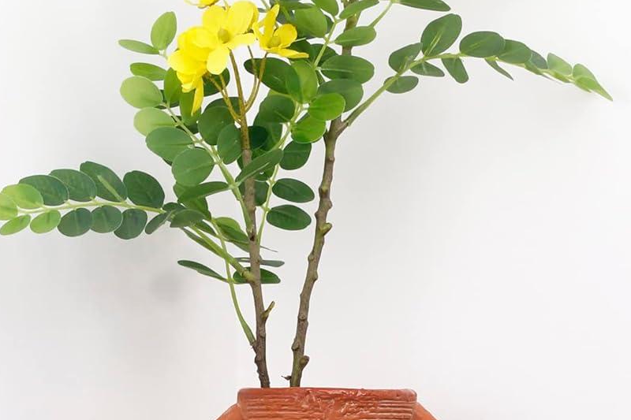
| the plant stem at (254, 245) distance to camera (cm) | 164 |
